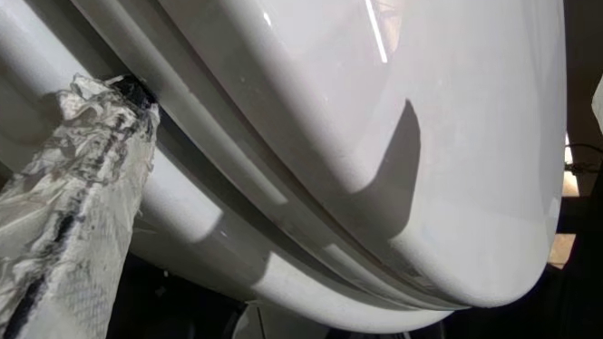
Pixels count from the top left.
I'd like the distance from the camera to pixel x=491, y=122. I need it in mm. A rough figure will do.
228 mm
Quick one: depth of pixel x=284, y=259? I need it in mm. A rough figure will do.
171 mm
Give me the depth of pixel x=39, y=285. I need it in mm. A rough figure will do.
83 mm
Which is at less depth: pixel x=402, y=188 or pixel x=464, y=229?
pixel x=402, y=188
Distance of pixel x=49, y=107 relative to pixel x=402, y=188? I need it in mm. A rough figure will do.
89 mm
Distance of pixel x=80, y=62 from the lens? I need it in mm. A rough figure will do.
116 mm
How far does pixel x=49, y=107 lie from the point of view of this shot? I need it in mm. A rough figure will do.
121 mm
